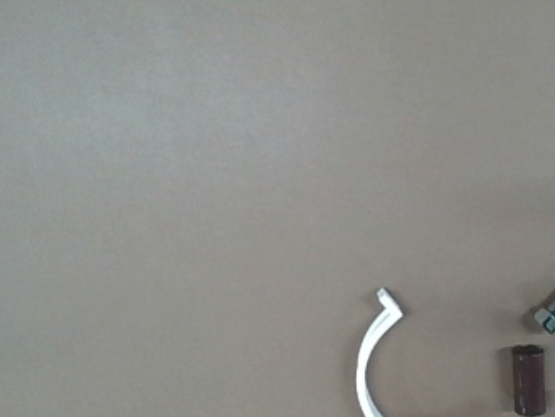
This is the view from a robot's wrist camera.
Input: More than 10 in between the camera and the surface at (286,61)?
Output: yes
Input: Tell me how far into the scene the surface at (4,298) sits, measured from the camera.
Output: 25.4 in
Input: Quick one: depth of the surface at (481,335)?
Output: 22.7 in
Input: Between the surface at (337,397) and the surface at (42,264), what's the distance?
Output: 11.7 in
Input: What's the camera's distance to the surface at (130,135)?
Output: 24.0 in
Input: The surface at (286,61) and the surface at (508,26): distance?
Output: 7.5 in
